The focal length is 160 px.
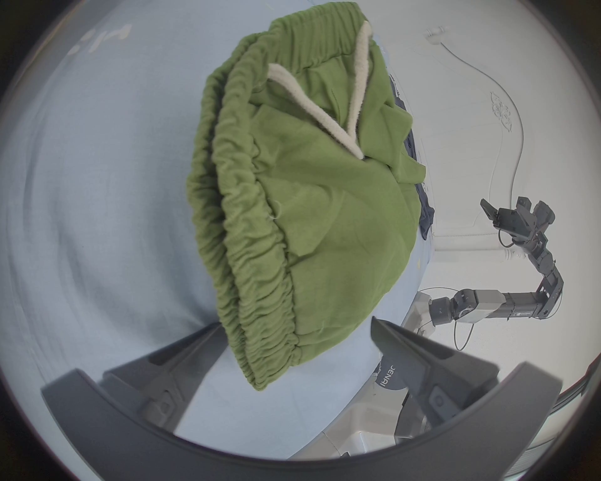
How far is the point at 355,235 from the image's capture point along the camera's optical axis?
104mm

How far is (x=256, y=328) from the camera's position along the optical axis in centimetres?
6.2

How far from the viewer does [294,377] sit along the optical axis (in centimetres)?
10.3

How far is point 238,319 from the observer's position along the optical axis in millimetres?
61

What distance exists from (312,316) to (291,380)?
0.068 m

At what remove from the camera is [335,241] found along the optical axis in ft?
0.310

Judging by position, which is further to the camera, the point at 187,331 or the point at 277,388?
the point at 277,388

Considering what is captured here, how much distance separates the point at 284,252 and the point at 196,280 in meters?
0.045

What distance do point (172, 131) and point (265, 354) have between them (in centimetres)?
12.0

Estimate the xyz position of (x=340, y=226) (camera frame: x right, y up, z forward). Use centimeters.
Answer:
(2.4, 0.9, 9.7)

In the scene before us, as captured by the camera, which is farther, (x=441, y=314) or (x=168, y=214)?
(x=441, y=314)

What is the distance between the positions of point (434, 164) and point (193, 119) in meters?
1.013

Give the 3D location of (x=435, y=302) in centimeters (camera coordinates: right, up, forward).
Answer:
(42.5, -19.1, 39.8)

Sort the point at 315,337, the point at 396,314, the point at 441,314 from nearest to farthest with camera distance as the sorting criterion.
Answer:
the point at 315,337, the point at 396,314, the point at 441,314

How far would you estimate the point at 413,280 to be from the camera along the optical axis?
0.395 m

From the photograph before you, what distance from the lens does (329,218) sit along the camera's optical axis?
0.291 feet

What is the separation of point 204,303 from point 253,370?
0.132 feet

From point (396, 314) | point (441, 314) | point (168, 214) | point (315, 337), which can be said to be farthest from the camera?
point (441, 314)

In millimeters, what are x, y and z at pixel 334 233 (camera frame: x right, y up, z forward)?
(20, 4, 94)

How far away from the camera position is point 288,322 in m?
0.081

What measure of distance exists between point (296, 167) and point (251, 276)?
0.218 ft

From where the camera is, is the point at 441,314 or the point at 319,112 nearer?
the point at 319,112

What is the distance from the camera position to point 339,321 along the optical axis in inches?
3.85
